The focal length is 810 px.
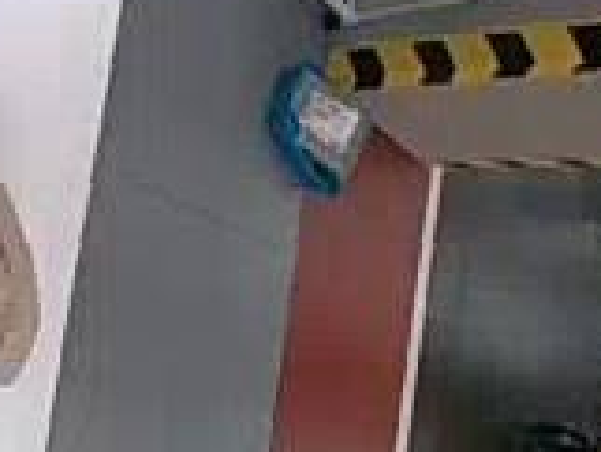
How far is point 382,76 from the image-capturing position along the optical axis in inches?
86.59

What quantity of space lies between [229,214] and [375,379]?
98.7 cm

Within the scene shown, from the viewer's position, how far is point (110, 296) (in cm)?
153.7

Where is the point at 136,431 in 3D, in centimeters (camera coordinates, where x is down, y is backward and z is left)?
(42.0, -161.0, 33.7)

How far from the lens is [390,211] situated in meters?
2.684

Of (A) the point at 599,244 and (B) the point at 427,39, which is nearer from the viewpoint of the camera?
(B) the point at 427,39

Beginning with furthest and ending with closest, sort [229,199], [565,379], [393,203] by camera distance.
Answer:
1. [565,379]
2. [393,203]
3. [229,199]

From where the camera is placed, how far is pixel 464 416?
341.0 centimetres

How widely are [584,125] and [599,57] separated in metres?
0.405

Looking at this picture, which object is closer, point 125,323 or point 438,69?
point 125,323

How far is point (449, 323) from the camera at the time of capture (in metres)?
3.219

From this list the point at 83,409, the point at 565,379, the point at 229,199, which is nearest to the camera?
the point at 83,409

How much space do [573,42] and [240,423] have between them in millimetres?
1174

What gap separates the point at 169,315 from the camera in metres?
1.701

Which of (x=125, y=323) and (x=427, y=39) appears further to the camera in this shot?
(x=427, y=39)

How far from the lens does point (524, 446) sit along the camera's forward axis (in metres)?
4.251

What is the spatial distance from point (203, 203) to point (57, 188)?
1.429 metres

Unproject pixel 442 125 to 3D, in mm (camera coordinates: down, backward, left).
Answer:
(-292, -2458, -406)

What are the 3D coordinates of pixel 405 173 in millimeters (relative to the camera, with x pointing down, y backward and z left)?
(-170, -2778, -338)

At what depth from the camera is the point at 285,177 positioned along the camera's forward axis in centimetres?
210.5

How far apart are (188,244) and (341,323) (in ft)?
2.576

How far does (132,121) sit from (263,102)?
1.592 feet

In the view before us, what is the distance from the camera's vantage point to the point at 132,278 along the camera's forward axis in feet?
5.232
